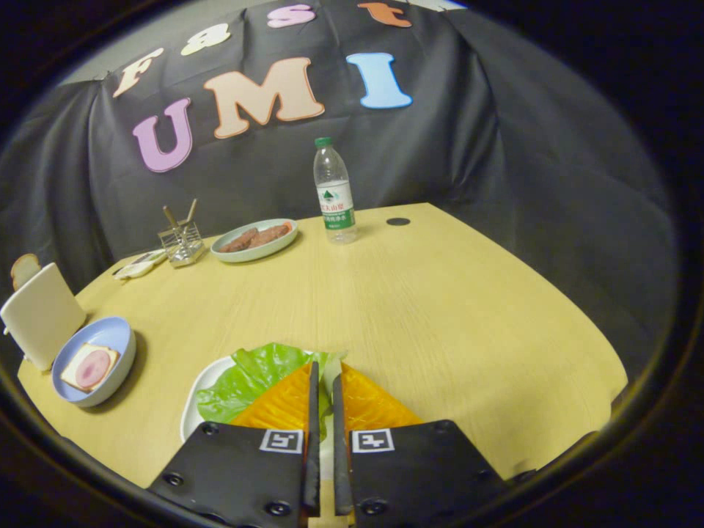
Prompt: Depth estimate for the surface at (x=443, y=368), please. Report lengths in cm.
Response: 18.9 centimetres

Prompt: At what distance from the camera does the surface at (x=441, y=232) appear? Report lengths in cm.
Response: 46.7 centimetres

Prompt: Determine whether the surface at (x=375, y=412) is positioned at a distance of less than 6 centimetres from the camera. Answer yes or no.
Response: no

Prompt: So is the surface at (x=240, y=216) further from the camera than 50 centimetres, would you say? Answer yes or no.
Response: yes

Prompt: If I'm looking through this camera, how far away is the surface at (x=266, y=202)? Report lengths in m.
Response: 0.768 metres

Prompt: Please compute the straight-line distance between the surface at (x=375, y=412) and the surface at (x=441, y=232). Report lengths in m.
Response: 0.442 metres

